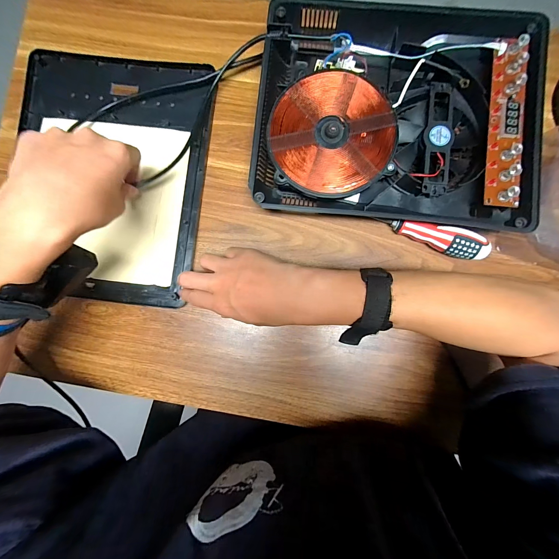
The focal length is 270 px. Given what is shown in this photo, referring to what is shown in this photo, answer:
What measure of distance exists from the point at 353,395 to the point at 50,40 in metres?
0.685

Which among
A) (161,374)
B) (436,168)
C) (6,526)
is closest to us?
(6,526)

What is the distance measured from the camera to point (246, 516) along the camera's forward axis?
22.1cm

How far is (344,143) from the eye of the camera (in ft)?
1.073

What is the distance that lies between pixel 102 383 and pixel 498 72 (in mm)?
655

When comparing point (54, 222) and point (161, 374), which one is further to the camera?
point (161, 374)

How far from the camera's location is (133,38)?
0.391 m

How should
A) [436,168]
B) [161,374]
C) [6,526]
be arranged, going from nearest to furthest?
[6,526] < [436,168] < [161,374]

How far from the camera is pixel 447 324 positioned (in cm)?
24.3

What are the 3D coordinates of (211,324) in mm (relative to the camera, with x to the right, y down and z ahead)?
(-93, 62, 365)

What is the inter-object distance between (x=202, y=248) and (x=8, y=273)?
0.203m

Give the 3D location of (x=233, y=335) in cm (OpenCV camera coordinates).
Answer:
(-6.4, 7.6, 36.5)

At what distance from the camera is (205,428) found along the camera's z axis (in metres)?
0.356

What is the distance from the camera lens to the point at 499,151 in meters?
0.326

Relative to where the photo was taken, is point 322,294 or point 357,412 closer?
point 322,294

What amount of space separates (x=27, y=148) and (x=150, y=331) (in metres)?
0.243

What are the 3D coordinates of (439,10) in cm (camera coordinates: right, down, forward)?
(20.2, -34.0, 33.3)

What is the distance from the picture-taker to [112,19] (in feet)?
1.288

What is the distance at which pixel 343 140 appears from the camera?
1.073 feet

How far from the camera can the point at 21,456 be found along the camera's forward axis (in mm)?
227

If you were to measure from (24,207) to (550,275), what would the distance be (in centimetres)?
58.1

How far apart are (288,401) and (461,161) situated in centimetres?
40.0

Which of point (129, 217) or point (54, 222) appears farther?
point (129, 217)
